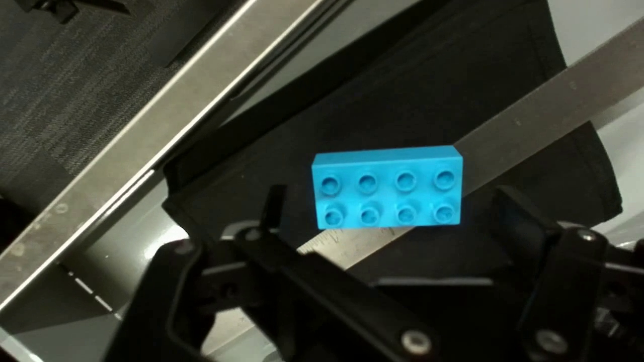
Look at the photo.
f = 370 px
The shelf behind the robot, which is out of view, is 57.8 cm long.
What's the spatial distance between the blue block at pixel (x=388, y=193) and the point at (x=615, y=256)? 77 mm
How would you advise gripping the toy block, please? Gently, by two opposite sides
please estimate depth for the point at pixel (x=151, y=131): 188 mm
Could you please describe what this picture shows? A blue toy block with round studs sits above a metal ruler and some black material, with the black jaws of a gripper at the bottom of the view.
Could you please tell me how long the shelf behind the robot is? 57.8 cm
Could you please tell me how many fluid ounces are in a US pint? There are 16 US fluid ounces in a US pint.
